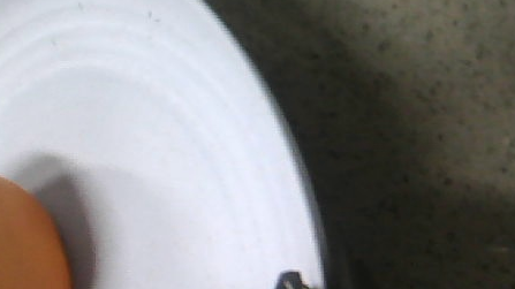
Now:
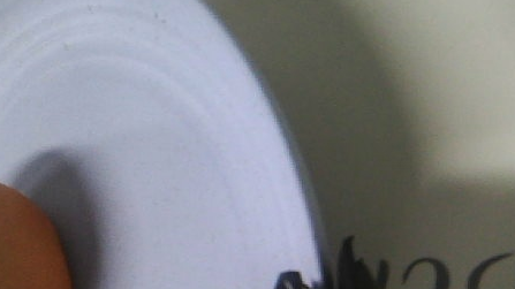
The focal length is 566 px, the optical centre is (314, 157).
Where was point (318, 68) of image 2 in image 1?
out of view
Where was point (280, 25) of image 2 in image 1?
out of view
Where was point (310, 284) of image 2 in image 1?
on the gripper
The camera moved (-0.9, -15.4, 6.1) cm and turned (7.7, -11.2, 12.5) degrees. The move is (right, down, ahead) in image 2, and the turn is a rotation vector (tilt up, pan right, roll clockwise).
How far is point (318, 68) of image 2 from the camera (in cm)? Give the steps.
Match in image 1: out of view, so can't triangulate
Estimated depth ~ 19.2 cm
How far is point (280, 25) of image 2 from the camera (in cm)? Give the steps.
Match in image 1: out of view, so can't triangulate
Estimated depth ~ 20.5 cm
